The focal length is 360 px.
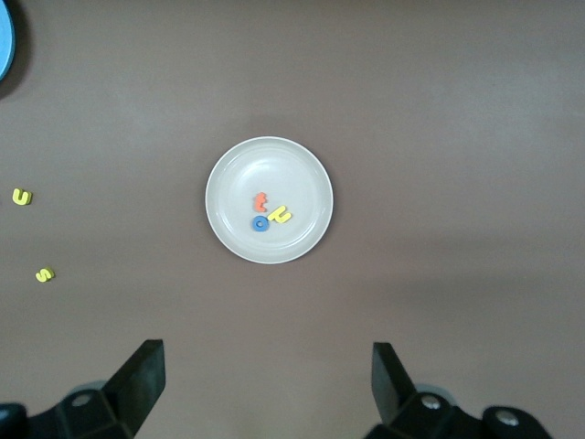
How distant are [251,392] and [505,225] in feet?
1.72

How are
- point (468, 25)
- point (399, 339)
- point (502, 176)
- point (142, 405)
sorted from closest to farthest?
point (142, 405) < point (468, 25) < point (502, 176) < point (399, 339)

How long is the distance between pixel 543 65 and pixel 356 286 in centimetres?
44.7

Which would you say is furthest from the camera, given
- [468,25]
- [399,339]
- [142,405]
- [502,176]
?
[399,339]

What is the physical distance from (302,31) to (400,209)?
0.32 meters

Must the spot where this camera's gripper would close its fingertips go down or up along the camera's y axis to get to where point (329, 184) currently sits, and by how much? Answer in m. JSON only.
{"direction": "up", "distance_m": 0.116}

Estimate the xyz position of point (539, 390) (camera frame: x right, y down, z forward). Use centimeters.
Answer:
(43.4, 30.1, 62.1)

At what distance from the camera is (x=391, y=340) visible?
611mm

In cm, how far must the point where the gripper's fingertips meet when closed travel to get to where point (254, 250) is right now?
41.7

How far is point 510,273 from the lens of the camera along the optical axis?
1.924 ft

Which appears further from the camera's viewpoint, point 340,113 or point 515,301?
point 515,301

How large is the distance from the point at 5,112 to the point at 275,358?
1.958 feet

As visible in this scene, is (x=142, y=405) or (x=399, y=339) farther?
(x=399, y=339)

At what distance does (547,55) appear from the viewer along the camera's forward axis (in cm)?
52.9

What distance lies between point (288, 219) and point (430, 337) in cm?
32.1

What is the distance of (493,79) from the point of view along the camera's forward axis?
1.759ft

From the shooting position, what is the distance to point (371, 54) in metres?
0.53

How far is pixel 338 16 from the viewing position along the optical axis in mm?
526

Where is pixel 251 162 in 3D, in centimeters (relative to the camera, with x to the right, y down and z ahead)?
(-6.8, -9.2, 55.7)

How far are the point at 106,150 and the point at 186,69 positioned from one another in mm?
184

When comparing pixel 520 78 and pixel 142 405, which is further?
pixel 520 78

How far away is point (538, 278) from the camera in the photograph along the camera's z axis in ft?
1.93

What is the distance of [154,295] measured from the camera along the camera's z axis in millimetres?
607

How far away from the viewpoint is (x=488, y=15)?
52.1 cm

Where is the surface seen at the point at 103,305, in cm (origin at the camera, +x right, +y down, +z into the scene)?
(-33.3, 14.6, 61.1)

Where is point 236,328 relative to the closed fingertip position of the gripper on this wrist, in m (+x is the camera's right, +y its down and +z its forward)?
(-0.091, 0.128, 0.450)

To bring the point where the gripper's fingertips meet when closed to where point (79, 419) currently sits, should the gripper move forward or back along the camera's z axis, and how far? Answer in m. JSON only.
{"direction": "back", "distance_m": 0.067}
